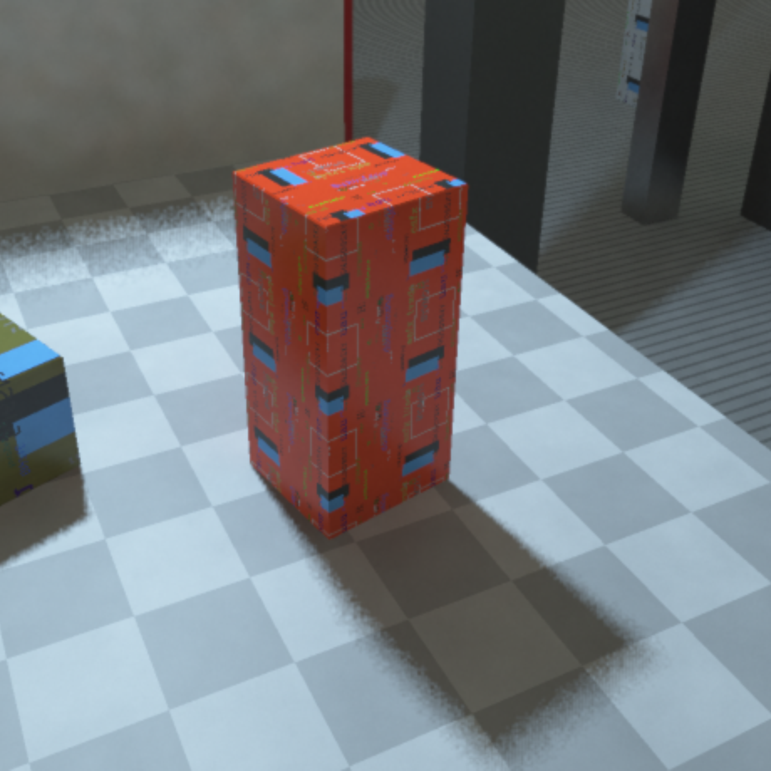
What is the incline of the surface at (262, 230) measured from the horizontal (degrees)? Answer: 90 deg.
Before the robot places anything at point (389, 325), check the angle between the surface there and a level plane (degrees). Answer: 90 deg.
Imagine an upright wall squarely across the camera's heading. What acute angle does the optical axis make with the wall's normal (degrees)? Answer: 34 deg.
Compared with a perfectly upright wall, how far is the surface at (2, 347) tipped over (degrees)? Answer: 90 deg.
